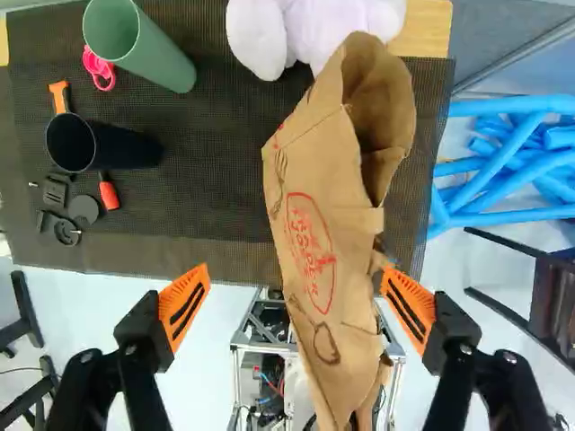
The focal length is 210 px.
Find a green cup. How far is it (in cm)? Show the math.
Pixel: (120, 35)
Endpoints: (128, 69), (152, 21)
Apparent span = √((152 − 128)² + (69 − 21)²) = 54 px
Real span ≈ 7.4 cm
Depth = focal length × real span ÷ apparent span = 210 × 7.4 ÷ 54 = 28.8 cm
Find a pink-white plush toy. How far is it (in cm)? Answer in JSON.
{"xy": [272, 33], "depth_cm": 28.4}
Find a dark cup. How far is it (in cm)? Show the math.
Pixel: (81, 145)
Endpoints: (96, 169), (109, 125)
Apparent span = √((109 − 96)² + (169 − 125)²) = 46 px
Real span ≈ 7.5 cm
Depth = focal length × real span ÷ apparent span = 210 × 7.5 ÷ 46 = 34.2 cm
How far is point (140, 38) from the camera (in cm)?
27.2
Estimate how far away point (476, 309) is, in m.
1.19
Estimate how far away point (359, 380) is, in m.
0.20
